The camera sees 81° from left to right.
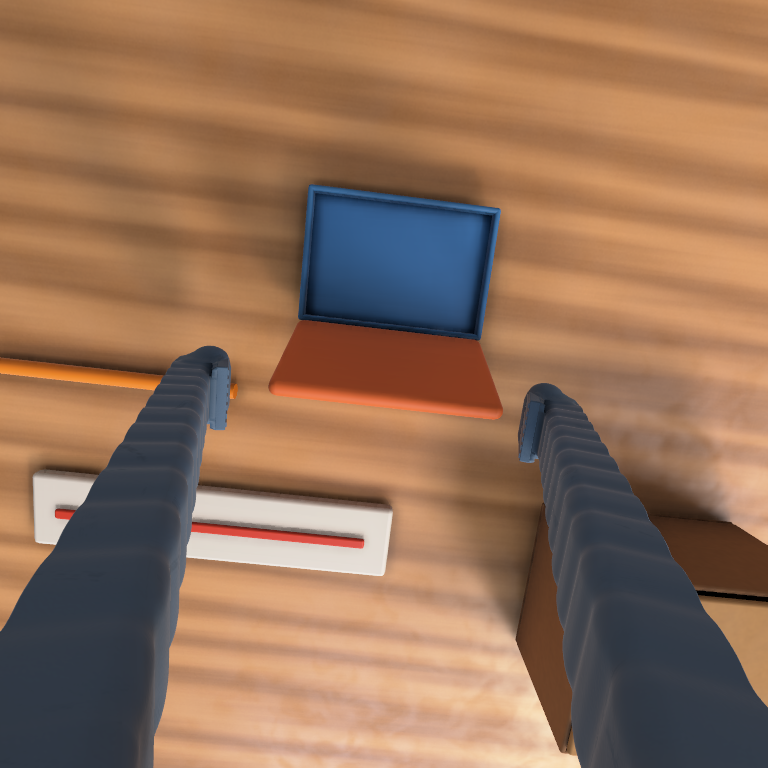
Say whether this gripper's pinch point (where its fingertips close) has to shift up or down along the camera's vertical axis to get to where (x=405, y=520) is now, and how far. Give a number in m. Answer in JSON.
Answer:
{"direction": "down", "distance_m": 0.102}

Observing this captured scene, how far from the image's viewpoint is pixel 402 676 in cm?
39.8

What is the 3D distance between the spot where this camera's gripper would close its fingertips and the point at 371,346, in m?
0.04

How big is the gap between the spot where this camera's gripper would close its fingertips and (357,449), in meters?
0.07

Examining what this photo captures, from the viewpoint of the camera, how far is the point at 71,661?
0.201 ft

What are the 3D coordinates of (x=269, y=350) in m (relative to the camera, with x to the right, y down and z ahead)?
(-0.087, -0.025, 0.342)

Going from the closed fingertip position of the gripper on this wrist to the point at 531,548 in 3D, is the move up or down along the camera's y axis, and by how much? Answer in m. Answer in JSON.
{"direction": "down", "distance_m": 0.127}

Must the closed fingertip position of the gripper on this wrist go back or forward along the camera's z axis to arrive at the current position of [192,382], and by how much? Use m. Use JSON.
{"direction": "back", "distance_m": 0.080}

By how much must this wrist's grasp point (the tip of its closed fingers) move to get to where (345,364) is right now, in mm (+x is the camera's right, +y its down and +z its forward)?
(-18, -22, -37)

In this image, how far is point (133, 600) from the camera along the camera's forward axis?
75 millimetres

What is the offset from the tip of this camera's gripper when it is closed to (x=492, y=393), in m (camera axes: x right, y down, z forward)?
(0.066, -0.005, -0.046)

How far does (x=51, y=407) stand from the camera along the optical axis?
0.35 m

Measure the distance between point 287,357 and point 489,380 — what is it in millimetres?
120

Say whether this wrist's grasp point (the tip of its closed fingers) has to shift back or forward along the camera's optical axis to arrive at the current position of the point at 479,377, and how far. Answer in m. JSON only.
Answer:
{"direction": "back", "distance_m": 0.032}

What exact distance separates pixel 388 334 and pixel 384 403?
0.257ft

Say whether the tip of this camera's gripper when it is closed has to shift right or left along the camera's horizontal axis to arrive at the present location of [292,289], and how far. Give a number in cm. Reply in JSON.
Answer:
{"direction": "left", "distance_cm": 6.3}

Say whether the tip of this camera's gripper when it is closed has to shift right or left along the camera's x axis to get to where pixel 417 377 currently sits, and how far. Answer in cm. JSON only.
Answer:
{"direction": "right", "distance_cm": 2.4}

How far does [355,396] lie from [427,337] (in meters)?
0.09

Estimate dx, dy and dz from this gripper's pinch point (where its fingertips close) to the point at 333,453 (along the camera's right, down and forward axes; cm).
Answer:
(-3.6, 4.5, 5.5)

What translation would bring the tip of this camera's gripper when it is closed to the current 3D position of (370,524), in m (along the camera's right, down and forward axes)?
(-0.006, 0.101, 0.054)
